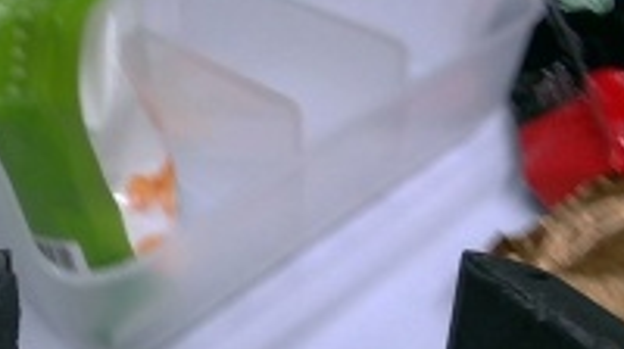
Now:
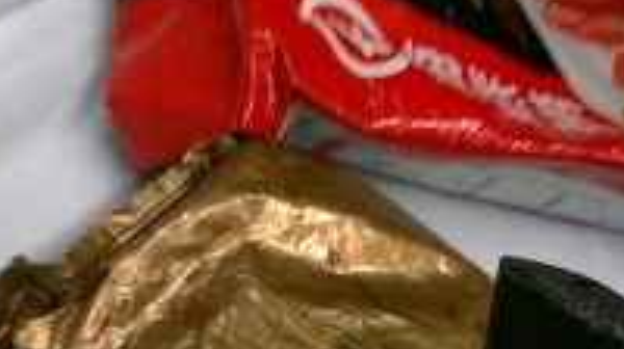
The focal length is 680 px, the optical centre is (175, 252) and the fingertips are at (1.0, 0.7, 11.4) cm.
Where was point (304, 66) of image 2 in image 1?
out of view
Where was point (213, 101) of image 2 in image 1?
[591, 164]
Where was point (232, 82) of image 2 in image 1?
[603, 152]
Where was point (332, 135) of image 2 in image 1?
out of view
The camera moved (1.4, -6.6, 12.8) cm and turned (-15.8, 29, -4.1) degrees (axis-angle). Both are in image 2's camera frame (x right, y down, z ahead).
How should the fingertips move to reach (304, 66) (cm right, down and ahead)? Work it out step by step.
Match in image 1: out of view, so can't triangulate
Depth ≈ 13.4 cm
Right of the camera = (x − centre x) × depth / focal length = (304 − 175) × 13.4 / 680 = 2.5 cm
Down from the camera = (y − centre y) × depth / focal length = (66 − 252) × 13.4 / 680 = -3.7 cm
From the fingertips = (right, down, depth) − fingertips = (2.5, -3.7, 13.4) − (1.0, 0.7, 11.4) = (1.5, -4.4, 2.0) cm
Between the fingers? no
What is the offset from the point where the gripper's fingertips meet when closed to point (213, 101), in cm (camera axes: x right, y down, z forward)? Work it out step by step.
Match in image 1: (591, 164)
Lens distortion: small
With the camera's turn undone = (591, 164) rotated by (15.8, -29, 4.1) degrees = (226, 4)
Parallax in y = 4 − 101 = -97 px
Pixels from centre = 4 − 252 = -248 px
Depth = (focal length × move down − pixels from centre × move ahead) / parallax = (680 × (-6.6) − (-248) × 12.8) / (-97) = (-4488 − (-3174.4)) / (-97) = -1313.6 / (-97) = 13.5 cm
Right of the camera = (x − centre x) × depth / focal length = (213 − 175) × 13.5 / 680 = 0.8 cm
Down from the camera = (y − centre y) × depth / focal length = (101 − 252) × 13.5 / 680 = -3.0 cm
From the fingertips = (right, down, depth) − fingertips = (0.8, -3.0, 13.5) − (1.0, 0.7, 11.4) = (-0.2, -3.7, 2.1) cm
Between the fingers? no
